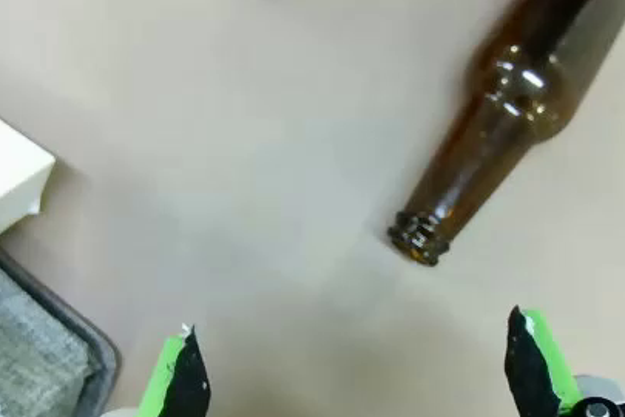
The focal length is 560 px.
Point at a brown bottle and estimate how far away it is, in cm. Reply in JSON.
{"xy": [534, 68], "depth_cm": 22.1}
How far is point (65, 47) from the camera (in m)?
0.248
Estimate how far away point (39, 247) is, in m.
0.239
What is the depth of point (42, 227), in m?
0.240
